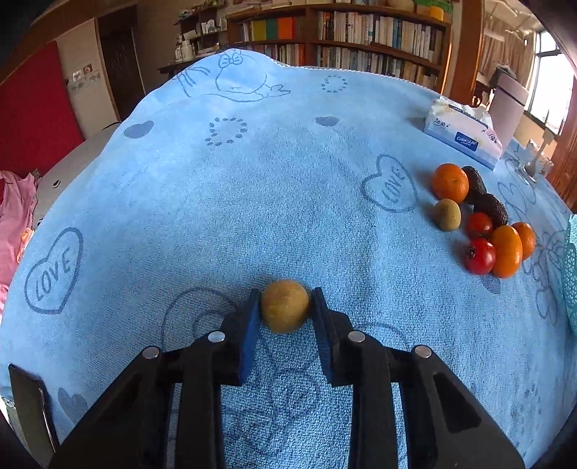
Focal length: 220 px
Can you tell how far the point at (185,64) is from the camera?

143.6 centimeters

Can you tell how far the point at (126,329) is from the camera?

10.3 centimeters

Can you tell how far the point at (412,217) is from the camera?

16.0 centimeters

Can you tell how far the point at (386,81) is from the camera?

32.9 centimeters

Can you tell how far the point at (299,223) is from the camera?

15.5 centimeters

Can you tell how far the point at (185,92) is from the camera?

23.8 centimeters

